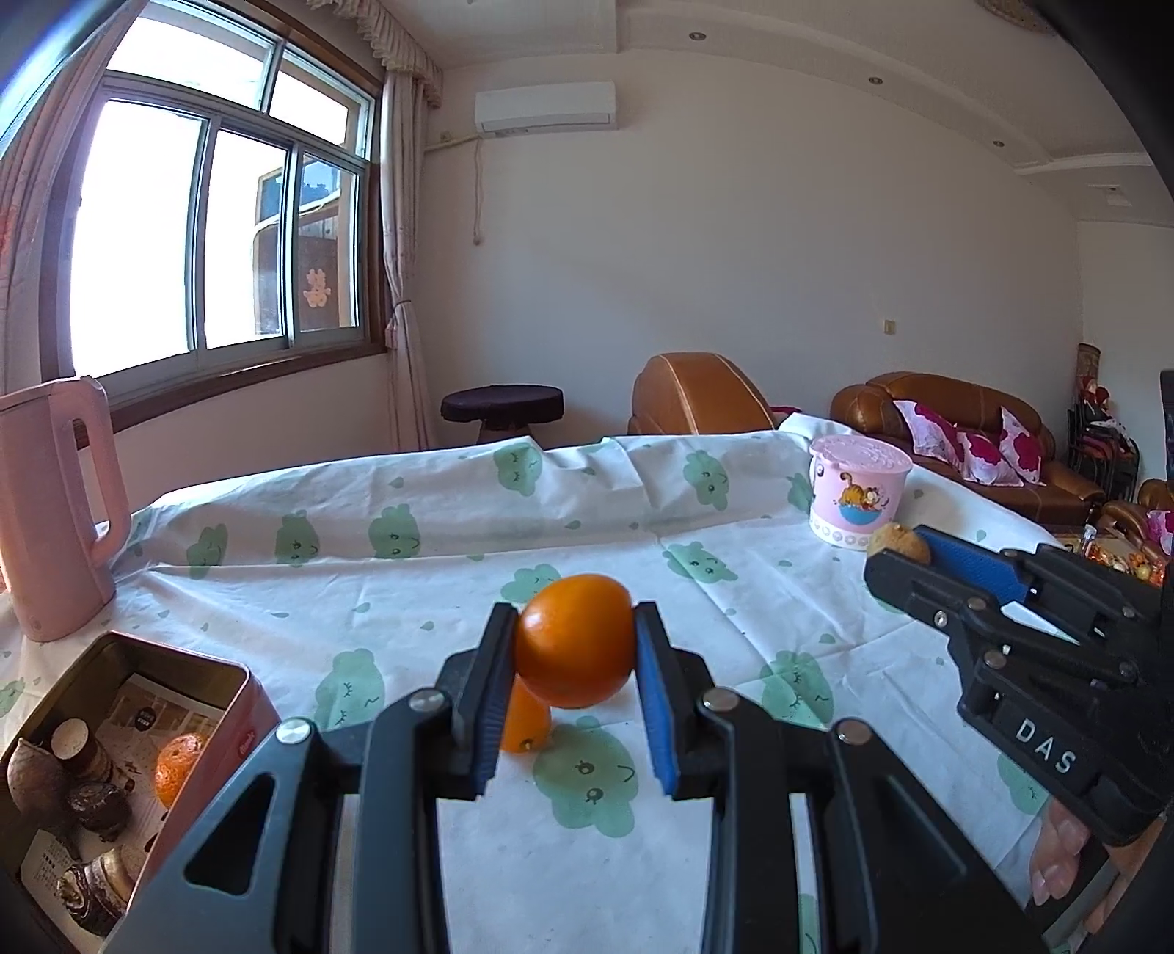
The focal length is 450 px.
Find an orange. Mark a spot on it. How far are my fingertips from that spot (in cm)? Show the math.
Where the fingertips would meet: pixel (573, 619), depth ≈ 13.1 cm
Orange: pixel (574, 641), depth ≈ 10.5 cm
Ahead = object depth - fingertip depth = 10.5 - 13.1 = -2.6 cm
Right of the fingertips ≈ 0.0 cm
Down from the fingertips ≈ -0.1 cm
Total distance = √(ahead² + right² + down²) = √((-2.6)² + 0.0² + (-0.1)²) = 2.6 cm
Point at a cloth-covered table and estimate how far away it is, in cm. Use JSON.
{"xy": [439, 588], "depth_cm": 30.7}
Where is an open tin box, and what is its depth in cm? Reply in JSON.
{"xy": [241, 704], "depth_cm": 13.8}
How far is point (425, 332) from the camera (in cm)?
234.2
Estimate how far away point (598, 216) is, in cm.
208.1
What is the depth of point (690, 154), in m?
1.883
